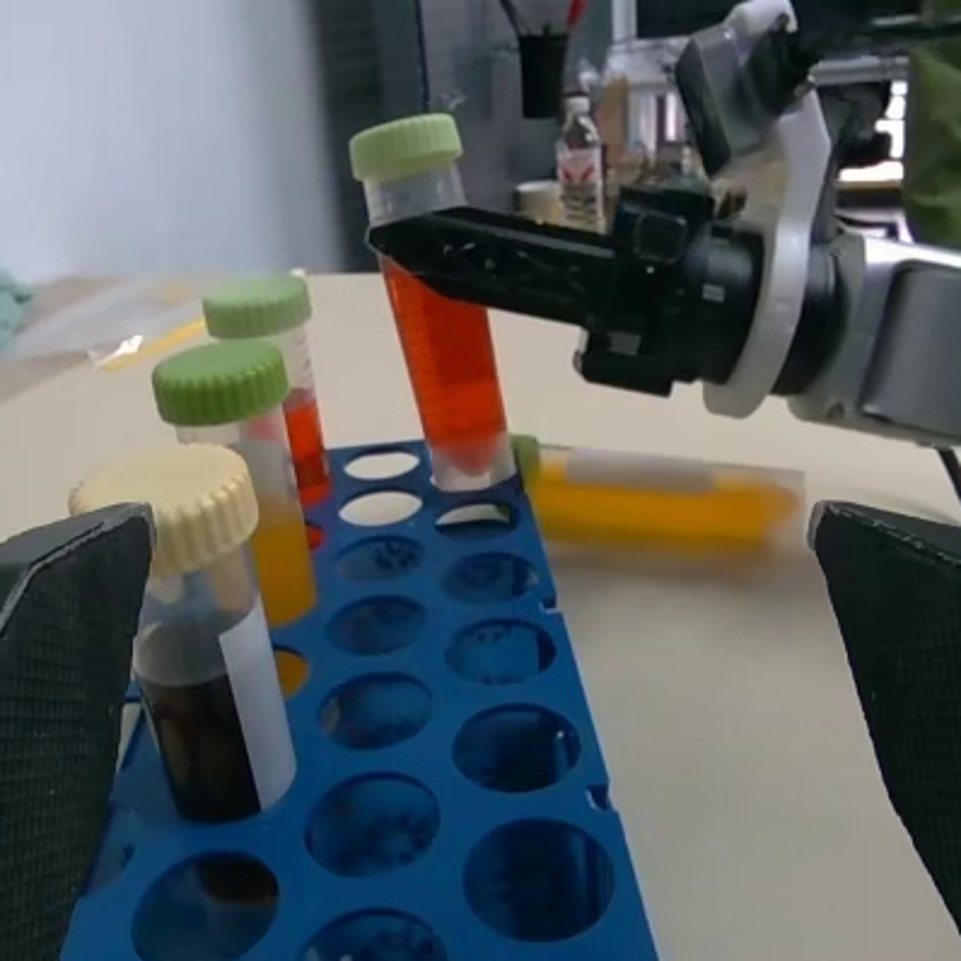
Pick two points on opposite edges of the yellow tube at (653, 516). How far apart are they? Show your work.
True span ≈ 3.5 cm
Opposite edges: (649, 551), (660, 458)
Apparent span = √((660 - 649)² + (551 - 458)²) = 94 px
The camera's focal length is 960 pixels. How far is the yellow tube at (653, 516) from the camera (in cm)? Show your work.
Distance from the camera = focal length × true span / apparent span = 960 × 3.5 / 94 = 35.7 cm
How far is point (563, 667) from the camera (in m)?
0.225
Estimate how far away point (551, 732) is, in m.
0.212
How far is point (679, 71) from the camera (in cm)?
27.7
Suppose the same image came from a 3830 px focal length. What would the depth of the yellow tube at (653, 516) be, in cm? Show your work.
Distance from the camera = focal length × true span / apparent span = 3830 × 3.5 / 94 = 142.6 cm
